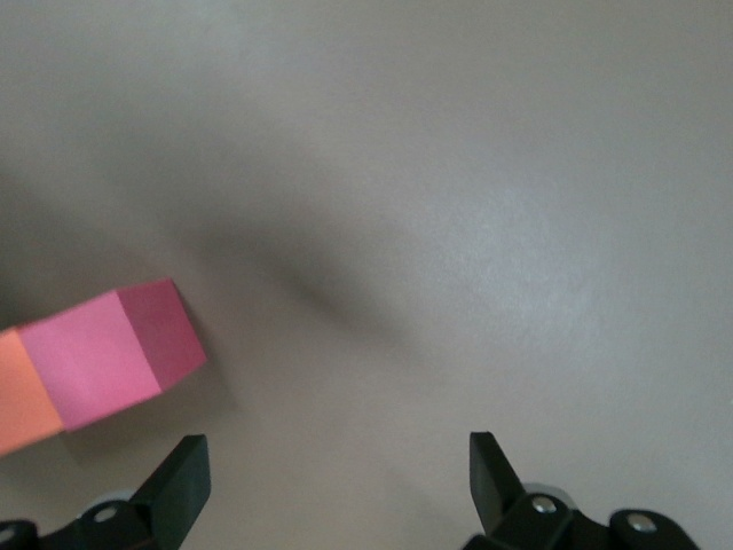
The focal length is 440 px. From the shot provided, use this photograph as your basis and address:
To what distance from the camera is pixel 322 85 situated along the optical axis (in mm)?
264

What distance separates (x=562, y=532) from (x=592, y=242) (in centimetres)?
21.1

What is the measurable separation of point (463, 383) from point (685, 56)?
0.232 metres

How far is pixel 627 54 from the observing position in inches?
10.01

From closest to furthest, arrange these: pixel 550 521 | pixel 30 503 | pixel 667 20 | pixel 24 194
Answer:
pixel 550 521
pixel 667 20
pixel 24 194
pixel 30 503

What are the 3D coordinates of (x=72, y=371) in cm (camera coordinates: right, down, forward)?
(-15.7, 5.0, 23.3)

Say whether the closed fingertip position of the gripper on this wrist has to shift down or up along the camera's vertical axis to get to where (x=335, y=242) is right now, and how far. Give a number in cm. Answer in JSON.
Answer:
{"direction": "up", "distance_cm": 8.1}

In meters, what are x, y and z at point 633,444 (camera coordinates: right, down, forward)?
(0.169, 0.107, 0.281)

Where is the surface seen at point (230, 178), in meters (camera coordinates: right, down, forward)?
(-0.086, -0.061, 0.274)

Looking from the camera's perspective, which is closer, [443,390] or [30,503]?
[443,390]

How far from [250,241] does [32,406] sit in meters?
0.147

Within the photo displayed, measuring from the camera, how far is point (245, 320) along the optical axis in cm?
28.5

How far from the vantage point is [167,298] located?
273 mm

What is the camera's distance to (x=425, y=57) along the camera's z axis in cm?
26.0

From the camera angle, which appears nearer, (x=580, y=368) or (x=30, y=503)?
(x=580, y=368)

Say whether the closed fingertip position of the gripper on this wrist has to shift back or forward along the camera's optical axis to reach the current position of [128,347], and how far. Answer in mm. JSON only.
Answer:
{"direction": "forward", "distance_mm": 67}

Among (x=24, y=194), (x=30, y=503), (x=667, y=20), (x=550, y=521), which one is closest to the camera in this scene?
(x=550, y=521)

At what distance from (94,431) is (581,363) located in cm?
32.5

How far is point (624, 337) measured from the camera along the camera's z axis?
0.273 metres

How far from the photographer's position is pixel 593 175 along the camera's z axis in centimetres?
26.3

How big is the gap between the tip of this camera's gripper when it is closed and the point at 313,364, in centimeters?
12.5

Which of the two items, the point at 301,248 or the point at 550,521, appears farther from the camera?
the point at 301,248

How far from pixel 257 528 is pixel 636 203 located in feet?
1.061

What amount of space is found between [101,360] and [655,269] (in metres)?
0.321

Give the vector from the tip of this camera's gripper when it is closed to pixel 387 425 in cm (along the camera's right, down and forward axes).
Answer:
(2.3, 3.7, 12.4)

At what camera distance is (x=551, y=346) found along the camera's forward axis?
0.276 metres

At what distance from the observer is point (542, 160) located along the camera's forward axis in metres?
0.264
